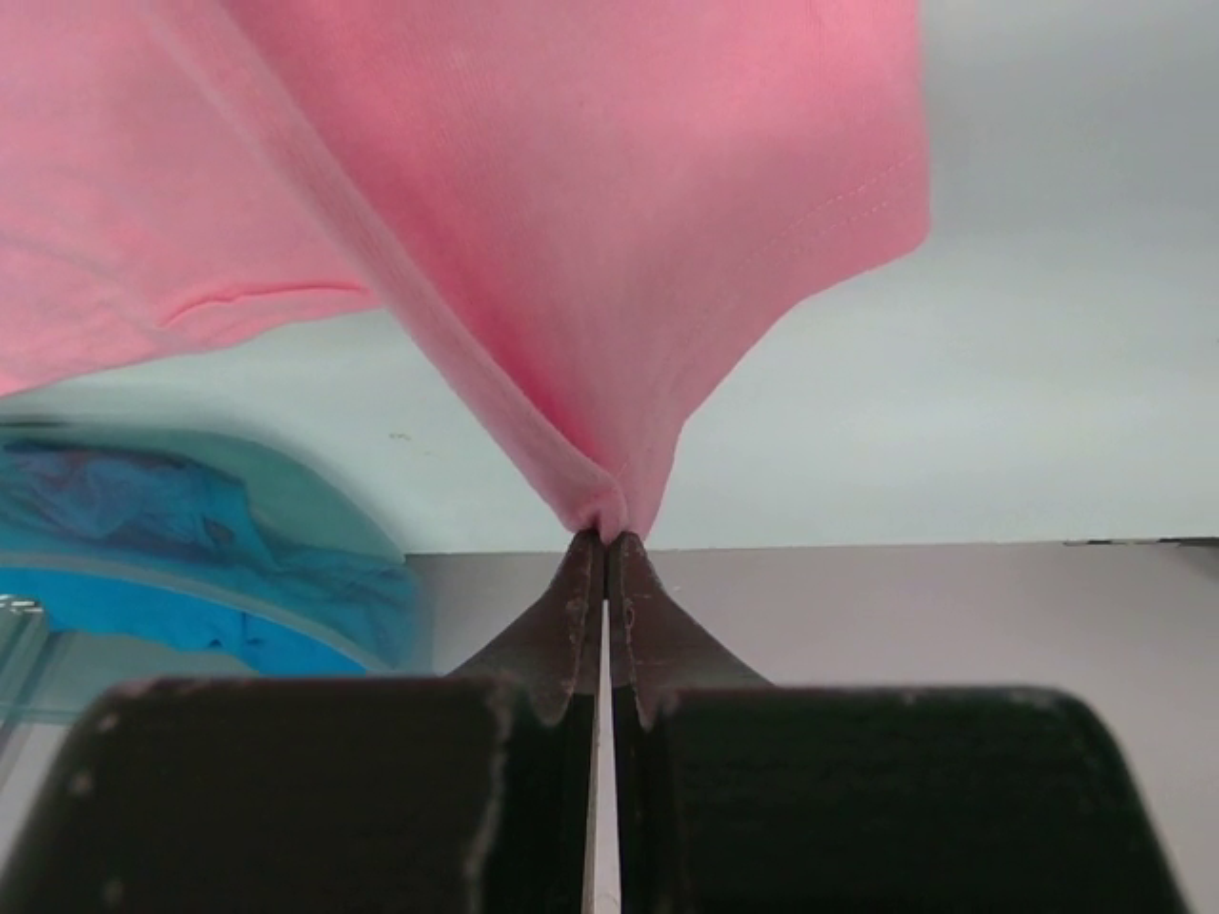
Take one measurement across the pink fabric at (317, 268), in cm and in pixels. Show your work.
Actual span: about 24.9 cm
Endpoints: (16, 268), (869, 268)
Apparent span = 869 - 16 = 853 px
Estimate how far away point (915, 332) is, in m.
0.217
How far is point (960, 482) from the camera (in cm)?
28.3
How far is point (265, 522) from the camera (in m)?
0.360
